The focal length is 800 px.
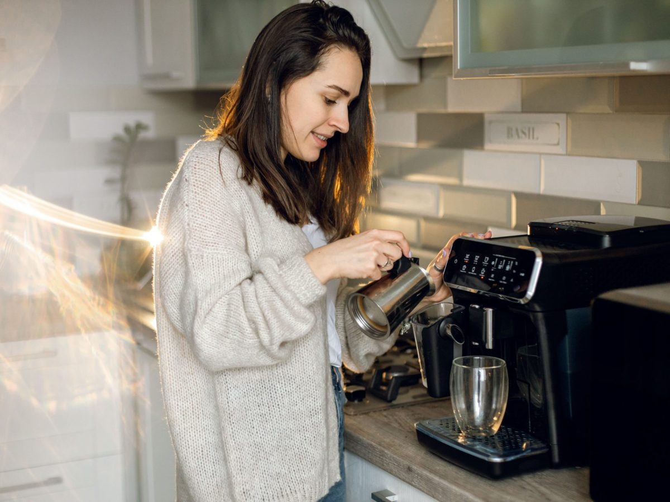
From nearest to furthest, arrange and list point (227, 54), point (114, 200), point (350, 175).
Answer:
1. point (350, 175)
2. point (227, 54)
3. point (114, 200)

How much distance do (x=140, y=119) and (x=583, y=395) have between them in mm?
2088

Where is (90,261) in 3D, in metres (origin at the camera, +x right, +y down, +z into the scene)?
(-0.83, 0.04, 2.73)

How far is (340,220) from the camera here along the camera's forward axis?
4.83ft

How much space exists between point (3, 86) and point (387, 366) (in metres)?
1.66

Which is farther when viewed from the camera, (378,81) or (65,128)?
(65,128)

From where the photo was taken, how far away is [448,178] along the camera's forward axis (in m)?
2.02

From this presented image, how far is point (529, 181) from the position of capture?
1.77 m

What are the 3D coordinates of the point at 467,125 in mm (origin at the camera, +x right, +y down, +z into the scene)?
(318, -303, 1937)

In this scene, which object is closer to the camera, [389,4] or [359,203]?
[359,203]

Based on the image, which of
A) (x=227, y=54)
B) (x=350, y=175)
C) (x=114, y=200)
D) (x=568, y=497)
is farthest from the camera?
(x=114, y=200)

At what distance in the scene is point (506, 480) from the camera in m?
1.19

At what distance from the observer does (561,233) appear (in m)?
1.26

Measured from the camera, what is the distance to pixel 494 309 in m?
1.24

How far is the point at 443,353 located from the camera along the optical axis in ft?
4.41

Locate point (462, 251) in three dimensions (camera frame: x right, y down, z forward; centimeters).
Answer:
(20, 0, 128)

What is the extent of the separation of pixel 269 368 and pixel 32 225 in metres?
1.67

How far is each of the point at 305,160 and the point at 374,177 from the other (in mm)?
954

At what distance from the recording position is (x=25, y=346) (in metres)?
2.40

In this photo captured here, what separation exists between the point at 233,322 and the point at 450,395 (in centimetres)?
46

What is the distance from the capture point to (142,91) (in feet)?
9.34

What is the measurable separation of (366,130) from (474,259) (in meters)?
0.37
